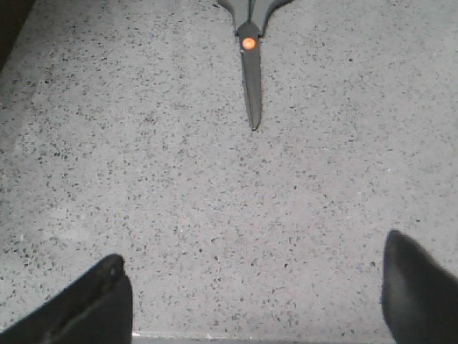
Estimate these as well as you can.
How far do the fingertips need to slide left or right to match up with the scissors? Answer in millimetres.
Left by 6 mm
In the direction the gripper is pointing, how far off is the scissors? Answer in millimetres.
296 mm
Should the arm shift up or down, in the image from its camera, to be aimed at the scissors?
Up
